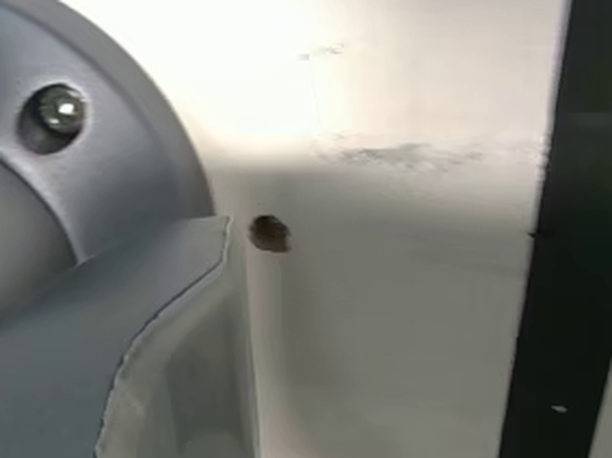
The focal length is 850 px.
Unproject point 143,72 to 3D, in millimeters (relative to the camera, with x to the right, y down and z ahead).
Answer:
(-32, -30, 165)

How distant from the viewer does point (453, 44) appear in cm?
15.3

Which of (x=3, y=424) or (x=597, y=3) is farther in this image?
(x=597, y=3)

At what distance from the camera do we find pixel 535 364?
0.184 metres

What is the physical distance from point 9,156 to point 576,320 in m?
0.117

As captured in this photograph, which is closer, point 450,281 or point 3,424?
point 3,424

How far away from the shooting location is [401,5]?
0.151m

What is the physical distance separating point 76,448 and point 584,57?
0.366 ft

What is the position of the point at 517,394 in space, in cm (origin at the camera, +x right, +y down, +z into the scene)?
(4.7, 3.7, 18.9)

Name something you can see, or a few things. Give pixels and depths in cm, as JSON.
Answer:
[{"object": "tape strip", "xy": [610, 150], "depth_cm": 15.8}]

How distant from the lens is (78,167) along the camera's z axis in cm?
15.9

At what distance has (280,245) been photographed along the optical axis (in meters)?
0.181

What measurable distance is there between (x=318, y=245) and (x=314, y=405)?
0.149 ft

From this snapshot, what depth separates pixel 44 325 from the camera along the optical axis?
9.5 centimetres

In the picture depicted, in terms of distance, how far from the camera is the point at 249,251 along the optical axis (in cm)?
18.3

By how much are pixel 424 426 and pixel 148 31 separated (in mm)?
109

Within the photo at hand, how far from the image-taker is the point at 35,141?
156mm

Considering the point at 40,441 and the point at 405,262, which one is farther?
the point at 405,262
